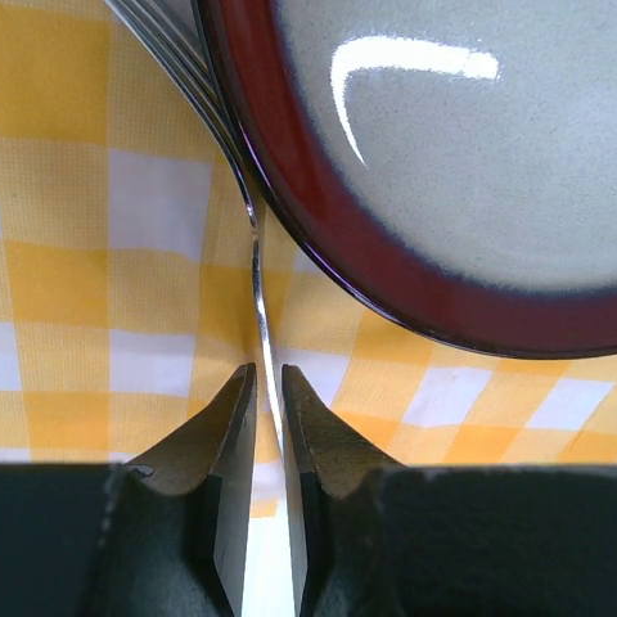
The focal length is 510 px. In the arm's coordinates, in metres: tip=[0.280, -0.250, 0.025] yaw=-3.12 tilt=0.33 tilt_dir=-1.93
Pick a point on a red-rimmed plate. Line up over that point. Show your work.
Red-rimmed plate: pixel (517, 151)
Going straight down, the gripper lands at: (264, 361)
Offset right in the picture ≈ 0.060 m
Offset up in the picture ≈ 0.064 m
Picture right, in the arm's axes = (cos(yaw), sin(yaw)) = (cos(-3.12), sin(-3.12)) = (-1.000, -0.022)
Picture up, in the arm's axes = (-sin(yaw), cos(yaw)) = (0.022, -1.000)
Move = offset right × picture right + offset up × picture up = 0.060 × (-1.000, -0.022) + 0.064 × (0.022, -1.000) = (-0.059, -0.065) m
Goal = tip + move = (0.280, -0.250) + (-0.059, -0.065) = (0.221, -0.315) m
Distance to move = √((-0.059)² + (-0.065)²) = 0.088 m
Lined up already (within 0.02 m)? 0.088 ≥ 0.02, so no
